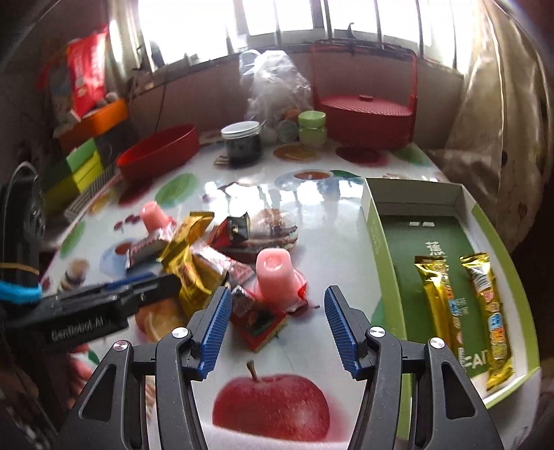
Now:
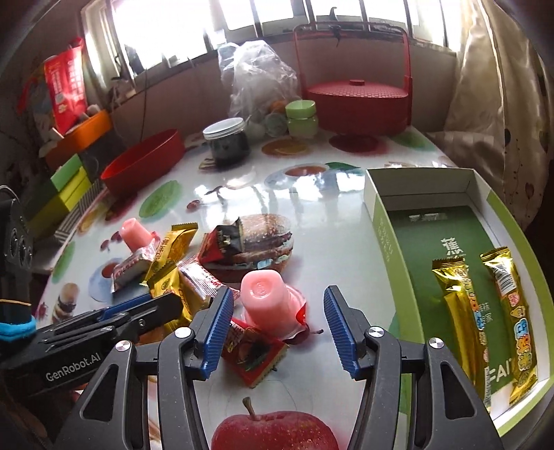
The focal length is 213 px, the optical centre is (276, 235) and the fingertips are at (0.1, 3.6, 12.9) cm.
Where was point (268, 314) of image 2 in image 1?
[276, 287]
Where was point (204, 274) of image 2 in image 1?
[219, 255]
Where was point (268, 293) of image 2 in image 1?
[278, 266]
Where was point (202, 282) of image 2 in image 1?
[218, 260]
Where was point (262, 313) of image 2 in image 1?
[272, 283]
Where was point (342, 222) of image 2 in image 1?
[340, 221]
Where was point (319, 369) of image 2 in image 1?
[314, 339]
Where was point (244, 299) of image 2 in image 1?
[258, 270]
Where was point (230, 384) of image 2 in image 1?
[237, 348]
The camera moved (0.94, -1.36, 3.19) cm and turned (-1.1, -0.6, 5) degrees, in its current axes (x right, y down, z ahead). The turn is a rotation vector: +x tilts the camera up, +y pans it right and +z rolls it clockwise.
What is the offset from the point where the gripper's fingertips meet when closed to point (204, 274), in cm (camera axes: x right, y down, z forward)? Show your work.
Same point in image 1: (219, 255)
Lens distortion: too large to triangulate
Depth ≈ 16.2 cm
Right of the camera ≈ -5.8 cm
Down from the camera ≈ 3.2 cm
Offset = (right, down, depth) - fingertips = (-5.8, 3.2, 16.2) - (0.1, 3.6, 12.9) = (-5.9, -0.4, 3.3) cm
Between the fingers? no
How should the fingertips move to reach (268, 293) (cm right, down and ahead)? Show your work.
Same point in image 1: (278, 266)
Lens distortion: small
Without the rotation = (278, 266) rotated by (1.1, 0.6, -5) degrees = (283, 261)
Disparity in y = 261 - 293 = -32 px
Pixels from centre = 261 - 235 = 26 px
Depth = (focal length * move down - pixels from centre * move ahead) / disparity = (213 * (-1.36) - 26 * 3.19) / (-32) = (-289.68 - 82.94) / (-32) = -372.62 / (-32) = 11.6 cm
Right of the camera = (x - centre x) * depth / focal length = (268 - 276) * 11.6 / 213 = -0.4 cm
Down from the camera = (y - centre y) * depth / focal length = (293 - 235) * 11.6 / 213 = 3.2 cm
Offset = (right, down, depth) - fingertips = (-0.4, 3.2, 11.6) - (0.1, 3.6, 12.9) = (-0.5, -0.4, -1.3) cm
Between the fingers? yes
